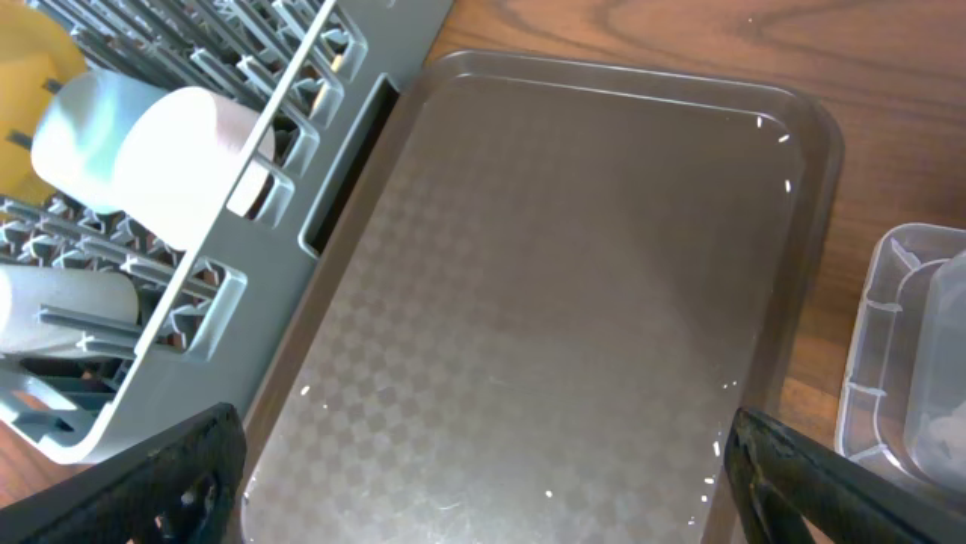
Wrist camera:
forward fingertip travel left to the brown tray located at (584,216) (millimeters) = 236
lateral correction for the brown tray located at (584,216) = right
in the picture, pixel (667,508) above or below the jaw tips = below
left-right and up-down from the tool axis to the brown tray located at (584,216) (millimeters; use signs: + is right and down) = (68, 31)
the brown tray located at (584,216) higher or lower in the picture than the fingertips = higher
